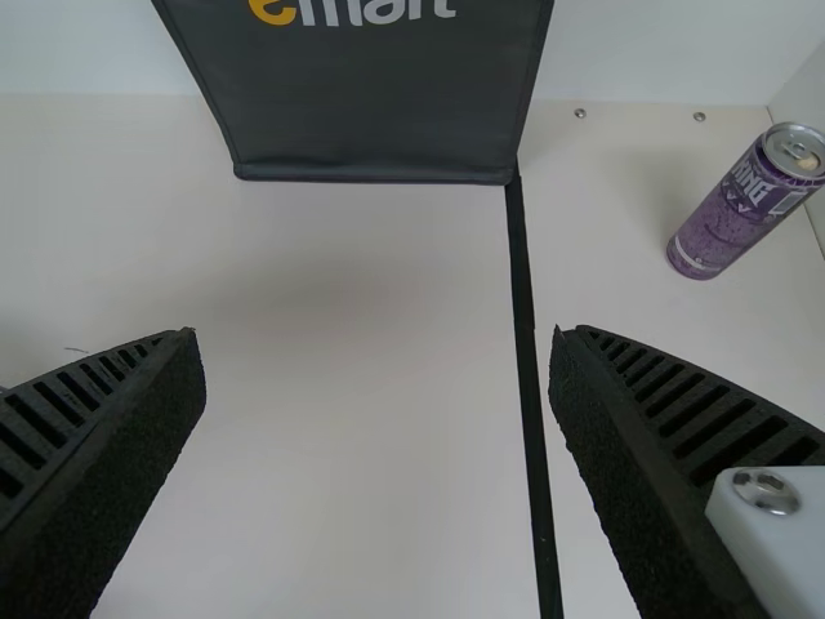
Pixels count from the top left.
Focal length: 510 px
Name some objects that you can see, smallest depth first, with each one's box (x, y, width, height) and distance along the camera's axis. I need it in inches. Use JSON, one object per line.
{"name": "purple soda can", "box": [666, 123, 159, 157], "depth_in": 14.3}
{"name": "black emart bag", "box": [153, 0, 400, 184], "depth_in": 17.2}

